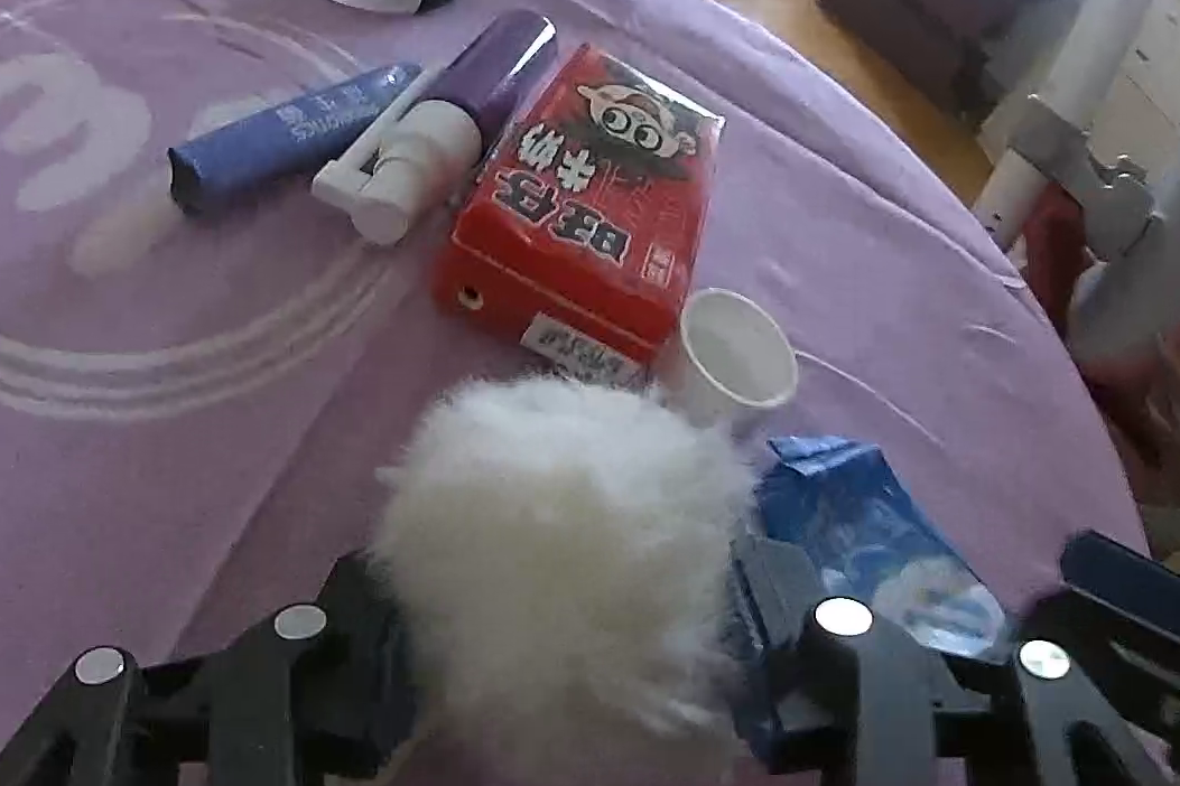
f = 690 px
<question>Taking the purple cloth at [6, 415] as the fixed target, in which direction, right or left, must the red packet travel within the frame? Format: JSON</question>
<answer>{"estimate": "left"}</answer>
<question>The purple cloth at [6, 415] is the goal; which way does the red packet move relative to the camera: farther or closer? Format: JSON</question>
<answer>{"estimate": "closer"}</answer>
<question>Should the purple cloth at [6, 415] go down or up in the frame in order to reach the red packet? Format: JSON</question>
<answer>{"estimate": "up"}</answer>
